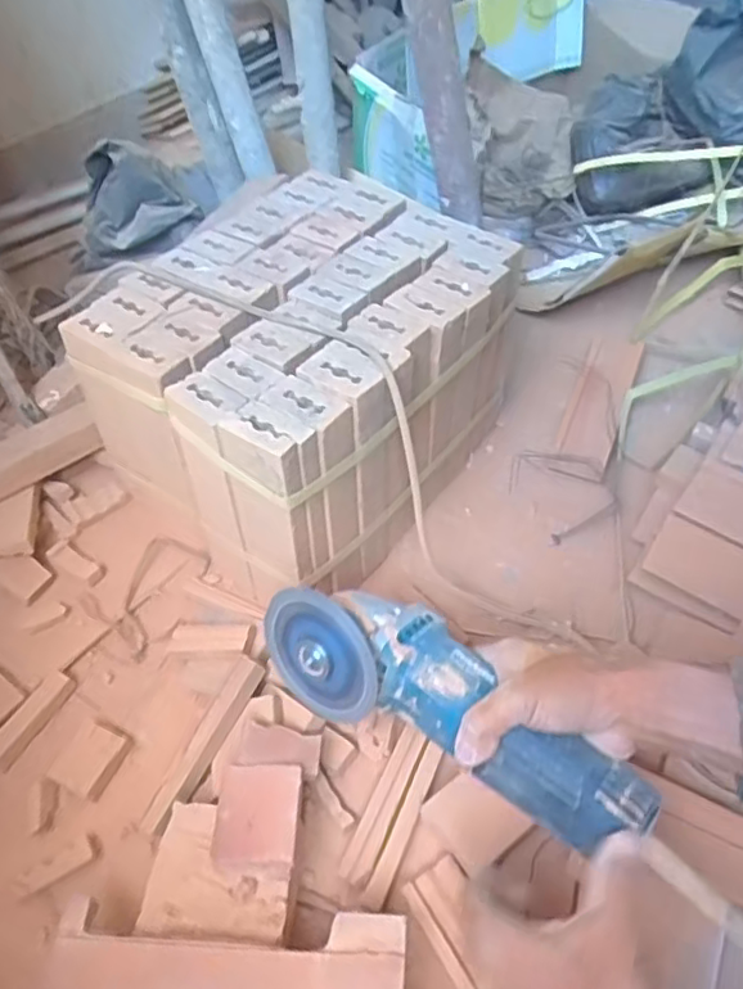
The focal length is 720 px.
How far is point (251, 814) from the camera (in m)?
0.515
